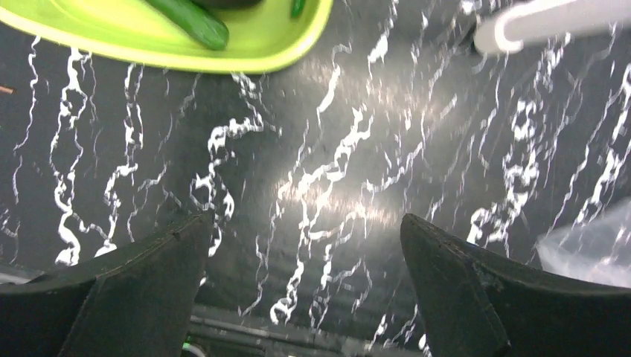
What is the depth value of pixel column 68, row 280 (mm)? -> ~73 mm
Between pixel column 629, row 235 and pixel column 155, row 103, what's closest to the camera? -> pixel column 155, row 103
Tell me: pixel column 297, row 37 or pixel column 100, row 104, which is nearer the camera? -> pixel column 297, row 37
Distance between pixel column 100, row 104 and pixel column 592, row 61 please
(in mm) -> ~529 mm
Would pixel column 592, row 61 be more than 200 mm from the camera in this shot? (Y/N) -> Y
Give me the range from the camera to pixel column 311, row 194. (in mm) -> ~366 mm
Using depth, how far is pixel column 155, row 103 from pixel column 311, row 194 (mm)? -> ~190 mm
